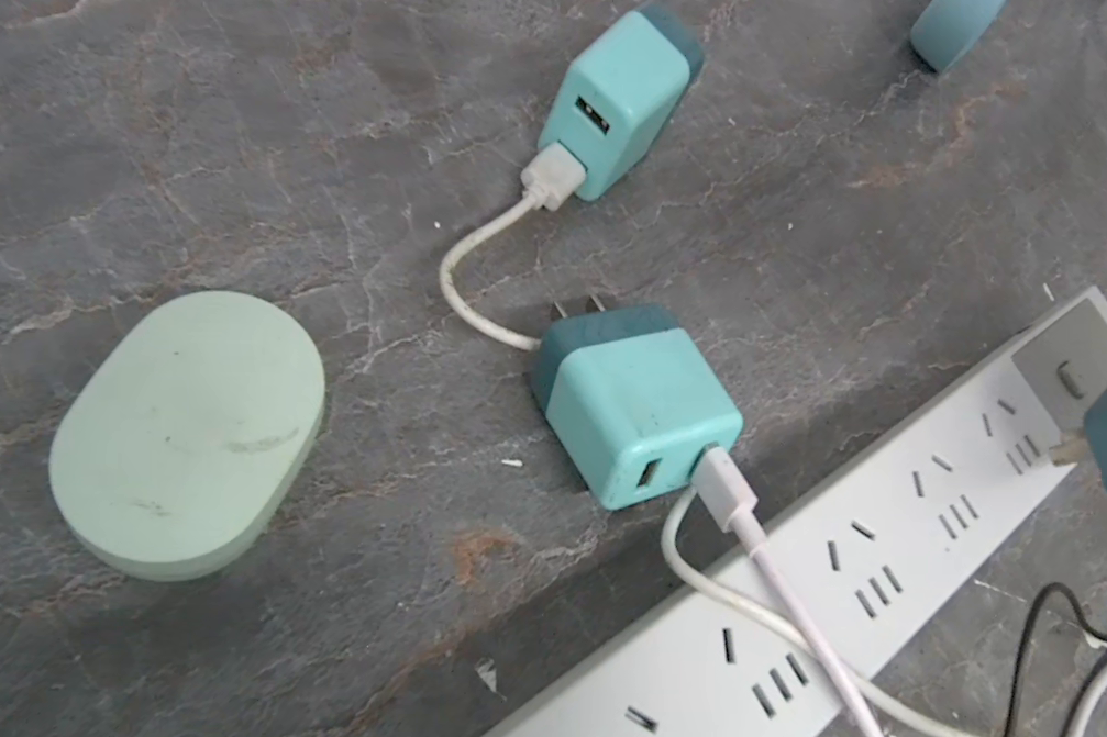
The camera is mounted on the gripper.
How far does the camera sit from the adapter at [634, 402]? A rough figure will do. Say it as you would aloud.
seven inches
Hey, how wide's the adapter at [634, 402]? A rough figure will do. Say it as you would aloud.
two inches
